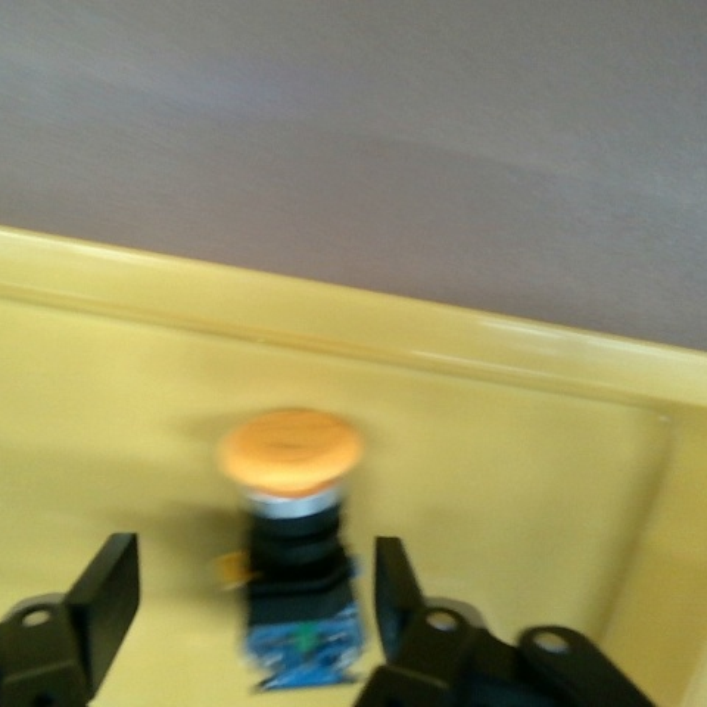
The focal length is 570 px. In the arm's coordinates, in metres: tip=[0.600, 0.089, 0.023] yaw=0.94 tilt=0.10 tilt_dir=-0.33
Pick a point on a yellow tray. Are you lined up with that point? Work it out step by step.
Yellow tray: at (34, 394)
Where the gripper would land: (260, 563)
Error right in the image ~ -0.070 m
Error up in the image ~ 0.045 m
Image right, in the arm's axes = (cos(yaw), sin(yaw)) = (cos(0.94), sin(0.94)) = (0.590, 0.808)
Image up, in the arm's axes = (-sin(yaw), cos(yaw)) = (-0.808, 0.590)
Move = error right * image right + error up * image up = -0.070 * (0.590, 0.808) + 0.045 * (-0.808, 0.590) = (-0.078, -0.030) m
New position = tip + move = (0.600, 0.089) + (-0.078, -0.030) = (0.522, 0.059) m
Length of the move = sqrt((-0.078)**2 + (-0.030)**2) = 0.084 m
Lined up (within 0.02 m)? 0.084 >= 0.02, so no
